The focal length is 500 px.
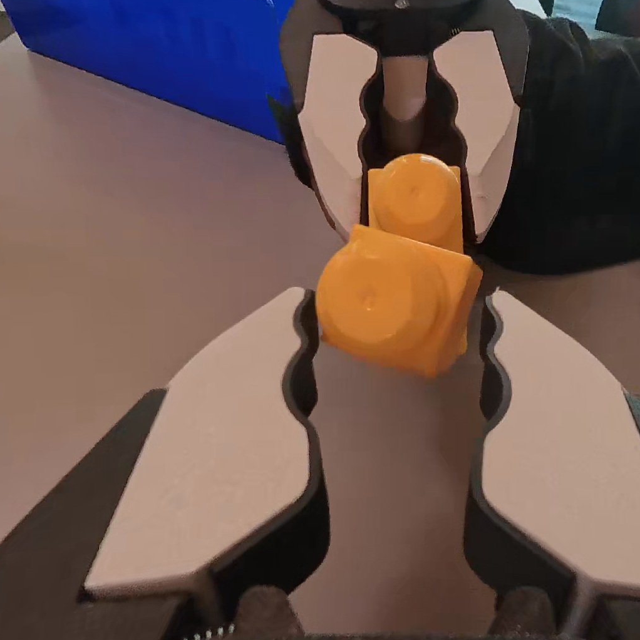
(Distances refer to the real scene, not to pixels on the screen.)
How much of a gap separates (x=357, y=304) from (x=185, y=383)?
0.037 m

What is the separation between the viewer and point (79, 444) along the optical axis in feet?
0.764

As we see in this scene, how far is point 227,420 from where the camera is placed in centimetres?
8.8

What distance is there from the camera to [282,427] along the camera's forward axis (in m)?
0.085

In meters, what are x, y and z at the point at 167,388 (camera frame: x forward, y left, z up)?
(0.097, 0.026, -0.013)

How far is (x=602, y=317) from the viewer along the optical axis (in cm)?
28.4

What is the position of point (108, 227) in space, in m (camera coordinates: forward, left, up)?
(0.331, 0.123, 0.055)

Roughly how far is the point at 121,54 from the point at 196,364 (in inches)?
16.21

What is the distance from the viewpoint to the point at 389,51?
218 mm

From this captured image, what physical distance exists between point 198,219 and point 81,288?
81mm

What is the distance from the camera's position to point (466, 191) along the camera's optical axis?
0.167 meters

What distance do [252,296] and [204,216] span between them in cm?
7.9

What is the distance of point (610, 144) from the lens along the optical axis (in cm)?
31.7

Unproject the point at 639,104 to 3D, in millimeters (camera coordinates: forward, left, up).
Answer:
(308, -212, 143)

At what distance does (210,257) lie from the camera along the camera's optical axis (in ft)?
1.032

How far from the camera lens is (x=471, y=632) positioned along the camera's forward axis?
0.579 feet
